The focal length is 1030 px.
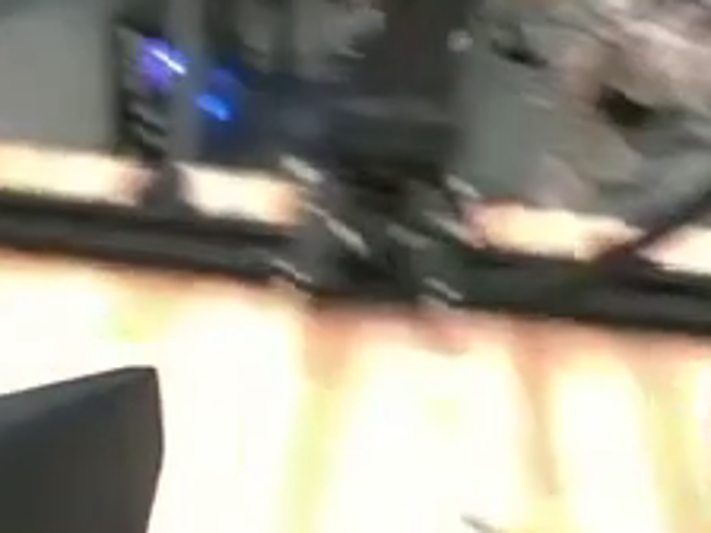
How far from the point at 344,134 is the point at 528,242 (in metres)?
0.209

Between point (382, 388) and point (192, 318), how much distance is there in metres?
0.147

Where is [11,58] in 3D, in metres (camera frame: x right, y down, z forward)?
(-1.261, -0.762, 3.740)

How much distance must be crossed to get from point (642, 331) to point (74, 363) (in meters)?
0.397

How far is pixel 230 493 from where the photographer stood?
0.559m

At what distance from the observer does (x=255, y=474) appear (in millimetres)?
574

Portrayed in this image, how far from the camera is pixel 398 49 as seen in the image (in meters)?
0.675

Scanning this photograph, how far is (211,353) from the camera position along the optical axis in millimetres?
673

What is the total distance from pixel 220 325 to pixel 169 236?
0.367ft

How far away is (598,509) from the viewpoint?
22.49 inches

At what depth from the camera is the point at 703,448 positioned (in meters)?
0.628

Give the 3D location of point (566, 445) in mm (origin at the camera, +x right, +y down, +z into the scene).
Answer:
(126, 107, 619)

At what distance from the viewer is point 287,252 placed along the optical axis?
771 millimetres

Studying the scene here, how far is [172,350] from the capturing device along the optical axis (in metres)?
0.673

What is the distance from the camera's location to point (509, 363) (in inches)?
27.44

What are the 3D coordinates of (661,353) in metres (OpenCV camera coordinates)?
(0.214, 0.061, 0.722)

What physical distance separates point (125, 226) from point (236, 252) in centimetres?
9.3

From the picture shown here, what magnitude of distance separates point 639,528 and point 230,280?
34.4 centimetres
